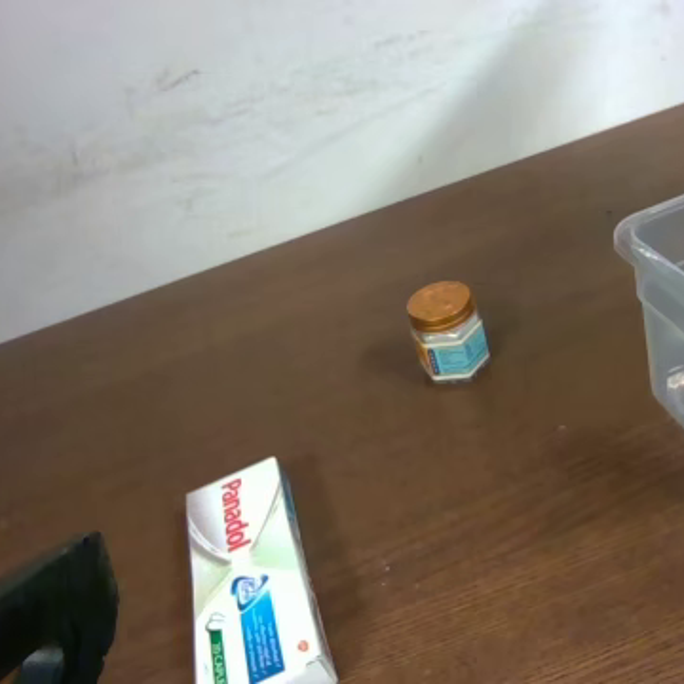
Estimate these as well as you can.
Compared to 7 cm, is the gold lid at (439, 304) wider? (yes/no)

no

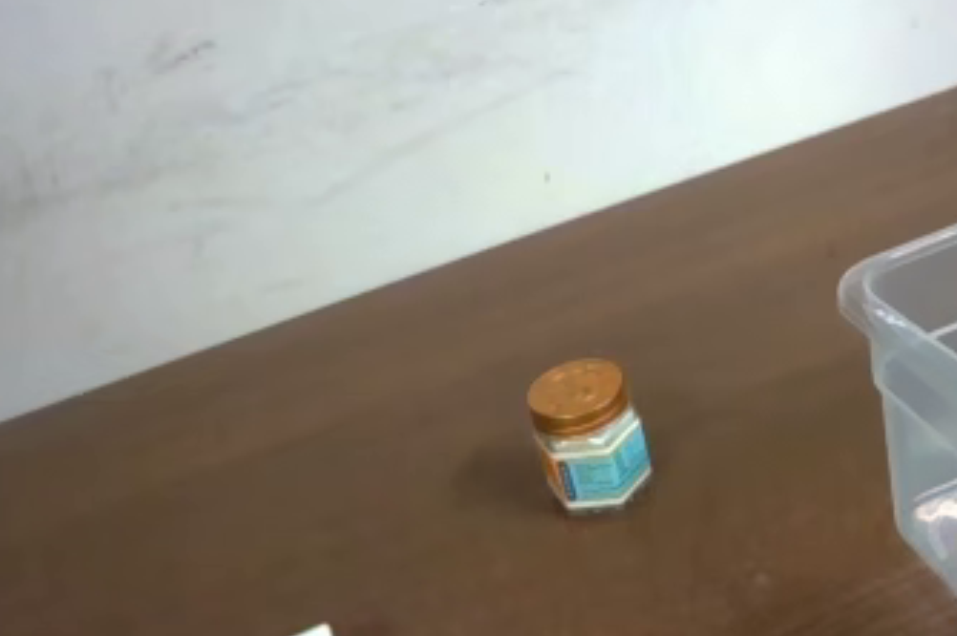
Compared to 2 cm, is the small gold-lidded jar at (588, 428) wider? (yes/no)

yes

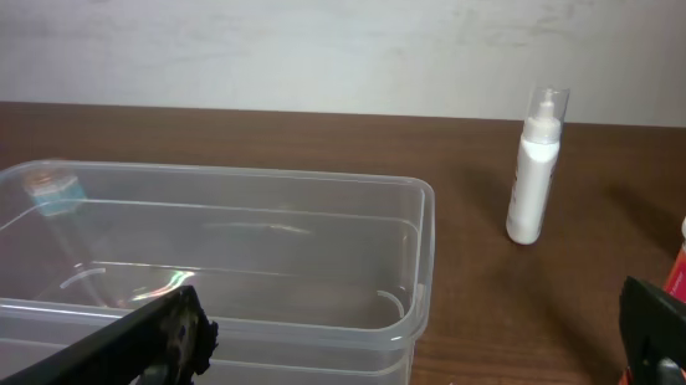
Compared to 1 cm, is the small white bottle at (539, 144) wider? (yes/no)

yes

